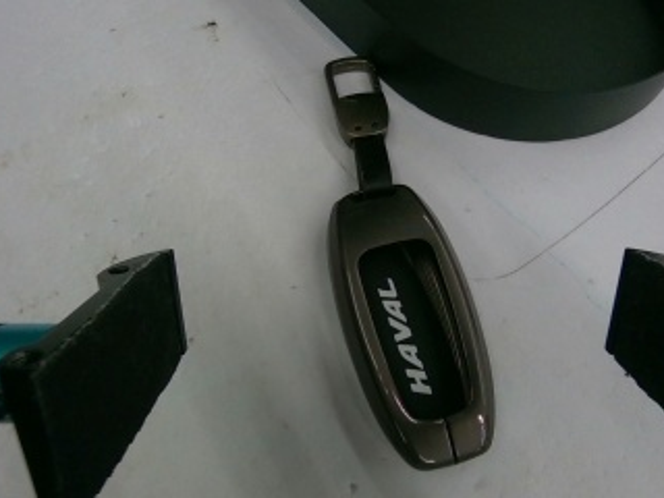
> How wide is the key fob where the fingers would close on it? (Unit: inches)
1.5 in
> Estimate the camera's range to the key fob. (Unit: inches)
5.4 in
